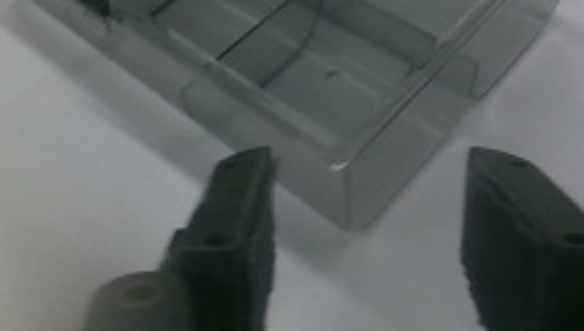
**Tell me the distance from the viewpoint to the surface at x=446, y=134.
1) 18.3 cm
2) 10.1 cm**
1)

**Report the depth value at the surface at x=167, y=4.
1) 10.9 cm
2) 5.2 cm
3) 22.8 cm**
3)

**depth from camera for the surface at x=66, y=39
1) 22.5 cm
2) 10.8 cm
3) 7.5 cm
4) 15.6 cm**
1)

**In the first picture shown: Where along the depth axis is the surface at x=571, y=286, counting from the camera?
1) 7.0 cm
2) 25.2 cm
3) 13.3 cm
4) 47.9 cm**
1)

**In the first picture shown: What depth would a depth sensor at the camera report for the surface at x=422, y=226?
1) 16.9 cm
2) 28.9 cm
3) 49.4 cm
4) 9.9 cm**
1)

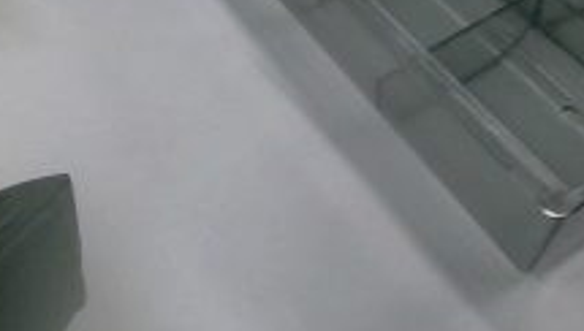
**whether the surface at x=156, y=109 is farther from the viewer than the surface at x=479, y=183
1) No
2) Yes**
2)

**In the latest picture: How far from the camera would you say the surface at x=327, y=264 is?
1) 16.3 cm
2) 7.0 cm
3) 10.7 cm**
1)

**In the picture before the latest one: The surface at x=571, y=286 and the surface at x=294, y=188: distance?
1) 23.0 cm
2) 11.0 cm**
2)

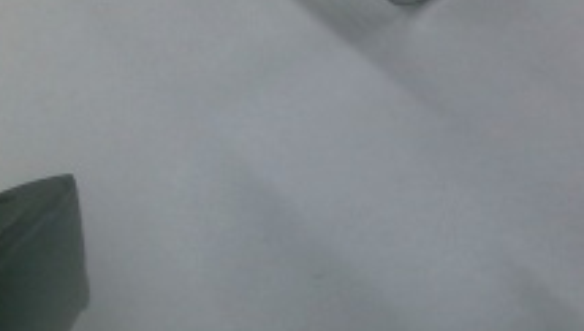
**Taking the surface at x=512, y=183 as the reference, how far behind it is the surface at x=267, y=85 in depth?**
2.1 cm

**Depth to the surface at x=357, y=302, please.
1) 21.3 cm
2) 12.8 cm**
2)

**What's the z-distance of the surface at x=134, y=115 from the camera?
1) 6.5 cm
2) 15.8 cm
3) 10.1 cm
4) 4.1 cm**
2)

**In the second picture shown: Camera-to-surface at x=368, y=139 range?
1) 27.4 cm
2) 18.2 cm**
2)

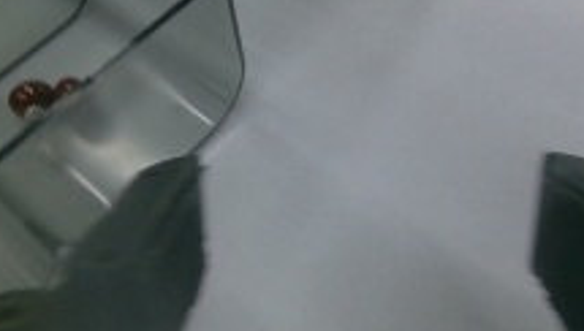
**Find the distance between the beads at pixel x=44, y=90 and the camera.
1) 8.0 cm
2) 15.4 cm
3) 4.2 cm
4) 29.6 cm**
2)

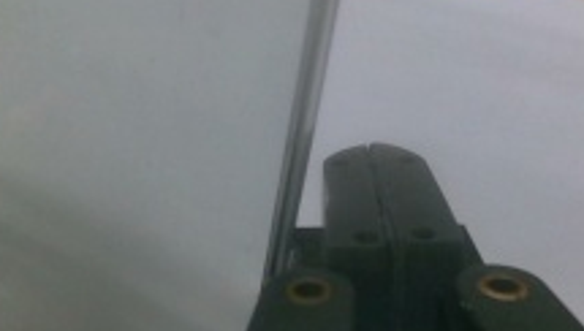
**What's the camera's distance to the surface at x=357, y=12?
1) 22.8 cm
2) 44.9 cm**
1)

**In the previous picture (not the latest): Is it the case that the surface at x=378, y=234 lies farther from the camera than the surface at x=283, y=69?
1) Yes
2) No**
2)

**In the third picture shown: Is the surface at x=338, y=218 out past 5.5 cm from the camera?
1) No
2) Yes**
2)

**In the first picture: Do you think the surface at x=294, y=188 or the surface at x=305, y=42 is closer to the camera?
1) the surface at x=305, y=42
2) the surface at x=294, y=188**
2)

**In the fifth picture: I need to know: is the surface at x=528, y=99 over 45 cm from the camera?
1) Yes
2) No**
2)

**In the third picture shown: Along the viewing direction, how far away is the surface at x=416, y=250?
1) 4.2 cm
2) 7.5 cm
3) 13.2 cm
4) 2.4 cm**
3)

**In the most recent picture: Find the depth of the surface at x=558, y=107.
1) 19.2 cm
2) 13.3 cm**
1)

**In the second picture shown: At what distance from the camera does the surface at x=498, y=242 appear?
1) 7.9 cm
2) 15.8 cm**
2)

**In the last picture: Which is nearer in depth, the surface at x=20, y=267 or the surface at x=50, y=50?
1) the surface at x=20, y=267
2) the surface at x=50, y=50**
1)

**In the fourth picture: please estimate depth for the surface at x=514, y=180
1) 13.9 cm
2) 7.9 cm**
1)

